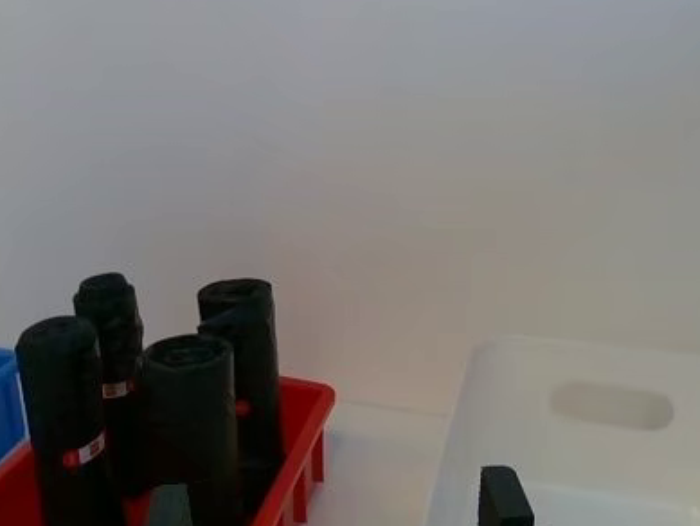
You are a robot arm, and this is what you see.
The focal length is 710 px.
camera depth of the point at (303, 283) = 595mm
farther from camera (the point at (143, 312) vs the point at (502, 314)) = The point at (143, 312)
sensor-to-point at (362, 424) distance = 588mm
